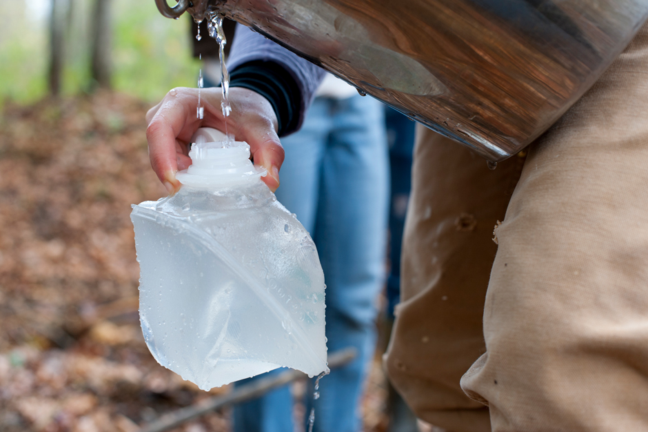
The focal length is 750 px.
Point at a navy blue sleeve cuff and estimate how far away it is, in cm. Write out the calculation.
Position in the image: (271, 90)
Edges: (245, 63), (298, 121)
Size in the image = sqrt((298 - 245)^2 + (121 - 63)^2) = 79 px
Real size: about 5.8 cm
Depth = focal length * real size / size in the image = 750 * 5.8 / 79 = 55.1 cm
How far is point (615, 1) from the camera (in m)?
0.357
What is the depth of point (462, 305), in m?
0.496
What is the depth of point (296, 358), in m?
0.438
